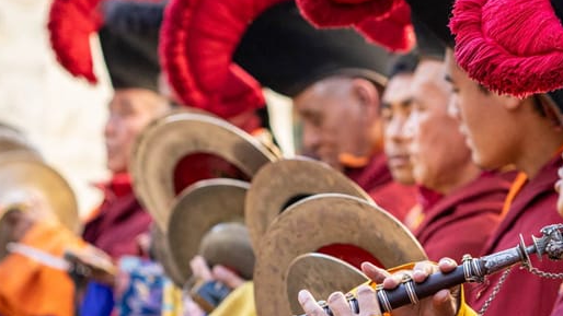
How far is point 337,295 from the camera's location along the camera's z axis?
2.51 m

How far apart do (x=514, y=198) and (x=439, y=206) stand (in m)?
0.30

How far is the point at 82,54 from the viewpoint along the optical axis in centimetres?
589

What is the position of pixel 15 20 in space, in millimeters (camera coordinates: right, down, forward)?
(-1352, -702, 8328)

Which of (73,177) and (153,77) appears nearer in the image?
(153,77)

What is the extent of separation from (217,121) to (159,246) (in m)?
0.59

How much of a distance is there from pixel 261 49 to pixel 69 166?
3.89 metres

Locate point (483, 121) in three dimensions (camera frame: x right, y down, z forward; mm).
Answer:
(404, -72, 3282)

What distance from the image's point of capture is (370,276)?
252cm

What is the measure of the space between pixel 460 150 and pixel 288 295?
79 centimetres

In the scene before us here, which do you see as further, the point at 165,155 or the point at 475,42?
the point at 165,155

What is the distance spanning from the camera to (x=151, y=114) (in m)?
5.55

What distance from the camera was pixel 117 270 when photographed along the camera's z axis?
15.5ft

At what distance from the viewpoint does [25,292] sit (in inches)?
215

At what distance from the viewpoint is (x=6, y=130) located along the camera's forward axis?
5.98m

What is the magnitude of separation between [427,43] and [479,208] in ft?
1.46

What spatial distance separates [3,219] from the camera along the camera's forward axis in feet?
17.4

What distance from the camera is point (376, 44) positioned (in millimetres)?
4484

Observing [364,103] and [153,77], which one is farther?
[153,77]

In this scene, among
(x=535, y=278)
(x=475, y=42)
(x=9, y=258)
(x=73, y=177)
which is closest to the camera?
(x=475, y=42)

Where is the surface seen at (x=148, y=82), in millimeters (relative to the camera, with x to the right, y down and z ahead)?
(-448, -254, 5513)

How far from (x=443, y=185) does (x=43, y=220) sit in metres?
1.96

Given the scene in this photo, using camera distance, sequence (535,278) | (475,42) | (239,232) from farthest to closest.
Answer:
(239,232) > (535,278) > (475,42)
